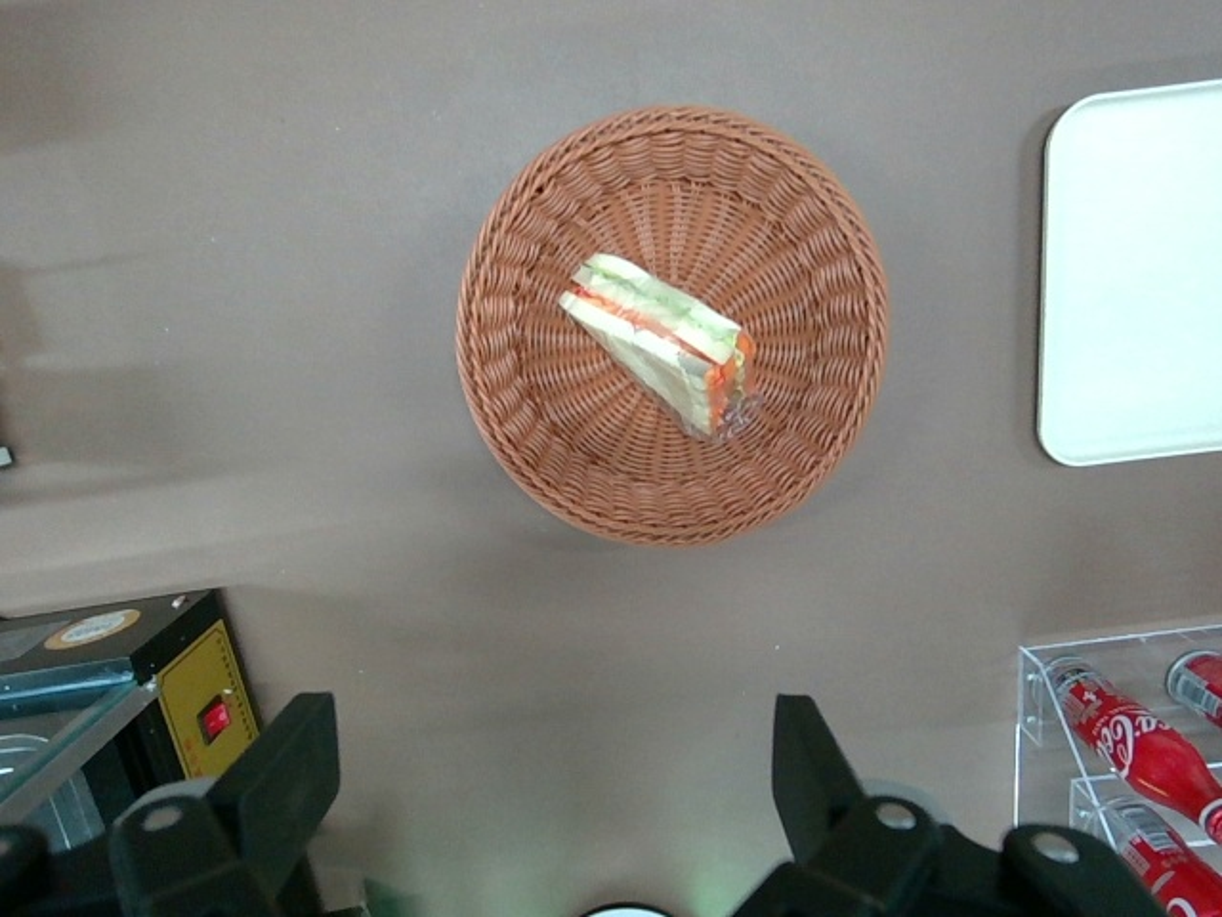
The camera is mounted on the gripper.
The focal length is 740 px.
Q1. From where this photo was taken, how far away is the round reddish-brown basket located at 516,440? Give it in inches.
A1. 20.8 in

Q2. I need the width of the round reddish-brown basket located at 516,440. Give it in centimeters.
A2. 29.0 cm

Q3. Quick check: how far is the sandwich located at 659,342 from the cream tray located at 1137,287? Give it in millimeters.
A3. 378 mm

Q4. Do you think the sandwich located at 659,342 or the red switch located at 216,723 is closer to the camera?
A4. The sandwich

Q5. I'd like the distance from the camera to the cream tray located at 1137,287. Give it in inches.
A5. 21.5 in

